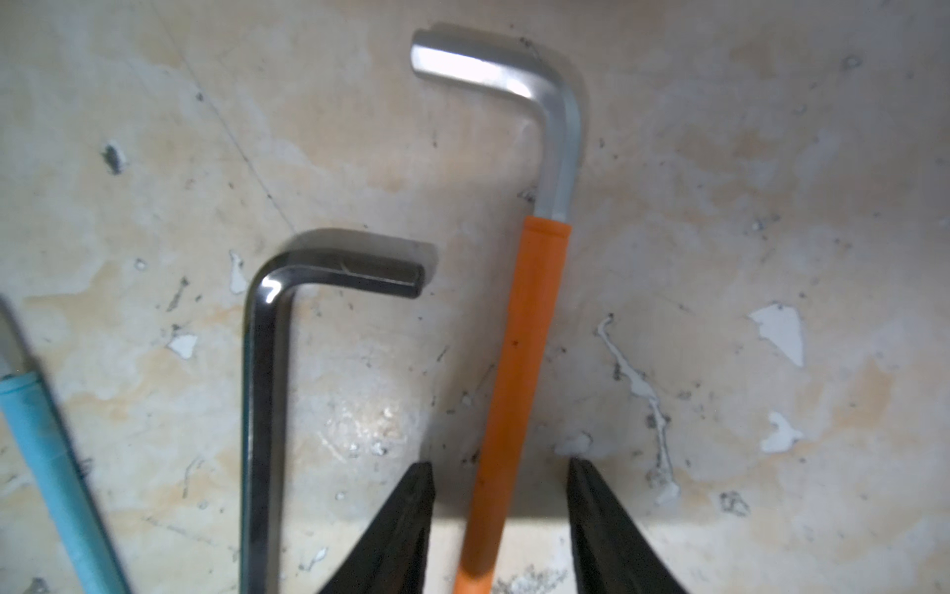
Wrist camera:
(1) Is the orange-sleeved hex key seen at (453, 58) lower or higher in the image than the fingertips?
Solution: higher
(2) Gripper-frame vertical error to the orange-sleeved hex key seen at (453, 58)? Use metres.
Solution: up: 0.098
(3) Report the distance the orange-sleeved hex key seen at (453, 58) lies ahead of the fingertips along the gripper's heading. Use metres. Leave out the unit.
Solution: 0.023
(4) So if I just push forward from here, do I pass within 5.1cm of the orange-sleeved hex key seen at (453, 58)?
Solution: nope
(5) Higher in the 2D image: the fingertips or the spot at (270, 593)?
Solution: the fingertips
